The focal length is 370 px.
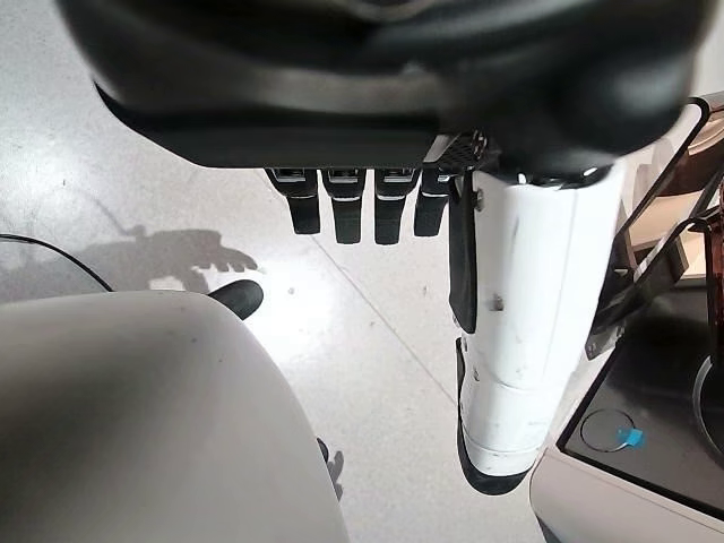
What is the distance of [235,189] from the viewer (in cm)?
83.5

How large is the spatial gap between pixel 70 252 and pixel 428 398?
0.859 metres

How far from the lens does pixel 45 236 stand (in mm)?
745

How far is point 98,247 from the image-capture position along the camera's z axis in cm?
76.8

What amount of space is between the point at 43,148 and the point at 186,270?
0.366 m

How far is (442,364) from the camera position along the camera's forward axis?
93.4 centimetres

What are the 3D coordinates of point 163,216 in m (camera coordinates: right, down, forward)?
(-0.451, -0.108, 0.798)

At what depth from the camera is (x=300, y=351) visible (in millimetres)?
852

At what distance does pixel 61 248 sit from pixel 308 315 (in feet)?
1.711

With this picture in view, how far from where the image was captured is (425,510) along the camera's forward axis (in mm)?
921

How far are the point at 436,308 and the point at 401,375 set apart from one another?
0.187 meters

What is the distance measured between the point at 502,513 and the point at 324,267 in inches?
31.97

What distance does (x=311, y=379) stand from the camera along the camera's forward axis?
2.806ft

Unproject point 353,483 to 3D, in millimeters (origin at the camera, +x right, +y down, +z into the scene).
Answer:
(-43, 515, 872)

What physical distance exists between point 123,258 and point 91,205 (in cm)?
12.6

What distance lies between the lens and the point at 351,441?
872 millimetres

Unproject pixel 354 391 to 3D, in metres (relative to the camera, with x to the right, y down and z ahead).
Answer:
(-0.041, 0.300, 0.878)

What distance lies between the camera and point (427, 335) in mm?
925
